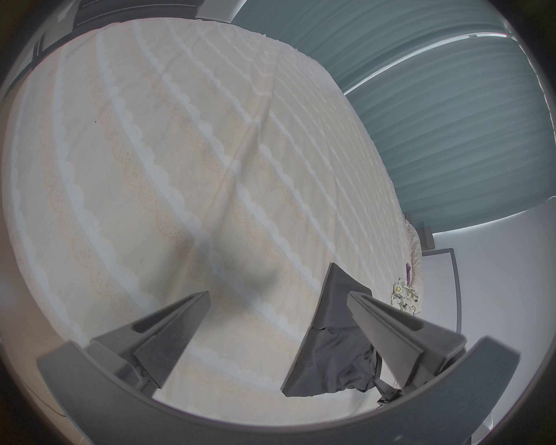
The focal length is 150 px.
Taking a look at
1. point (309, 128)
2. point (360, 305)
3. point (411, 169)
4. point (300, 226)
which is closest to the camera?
point (360, 305)

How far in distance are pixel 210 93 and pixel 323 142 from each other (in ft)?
0.898

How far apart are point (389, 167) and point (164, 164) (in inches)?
67.86

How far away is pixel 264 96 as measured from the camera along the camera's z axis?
8.98 inches

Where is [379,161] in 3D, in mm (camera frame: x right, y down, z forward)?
(670, -404, 830)

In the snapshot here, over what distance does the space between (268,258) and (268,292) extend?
4.0cm

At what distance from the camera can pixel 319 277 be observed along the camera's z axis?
22.6cm

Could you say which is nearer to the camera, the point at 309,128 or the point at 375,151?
the point at 309,128

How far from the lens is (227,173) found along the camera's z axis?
0.157 meters

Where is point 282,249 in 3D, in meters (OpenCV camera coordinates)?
(0.006, 0.034, 0.191)

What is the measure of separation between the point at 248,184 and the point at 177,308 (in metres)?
0.147

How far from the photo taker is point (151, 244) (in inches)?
4.01

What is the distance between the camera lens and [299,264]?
205 millimetres

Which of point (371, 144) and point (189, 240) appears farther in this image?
point (371, 144)

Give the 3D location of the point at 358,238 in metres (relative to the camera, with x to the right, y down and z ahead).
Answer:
(0.201, 0.038, 0.345)

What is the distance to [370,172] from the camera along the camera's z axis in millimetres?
579

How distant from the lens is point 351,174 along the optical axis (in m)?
0.406

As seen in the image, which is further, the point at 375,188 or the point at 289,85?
the point at 375,188

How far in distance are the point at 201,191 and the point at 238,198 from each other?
0.136 ft

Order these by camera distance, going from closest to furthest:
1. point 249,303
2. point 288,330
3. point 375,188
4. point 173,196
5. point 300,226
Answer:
1. point 173,196
2. point 249,303
3. point 288,330
4. point 300,226
5. point 375,188

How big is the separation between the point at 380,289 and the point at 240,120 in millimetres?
579

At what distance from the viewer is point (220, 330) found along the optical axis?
0.399ft

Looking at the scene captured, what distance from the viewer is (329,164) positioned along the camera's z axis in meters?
0.325
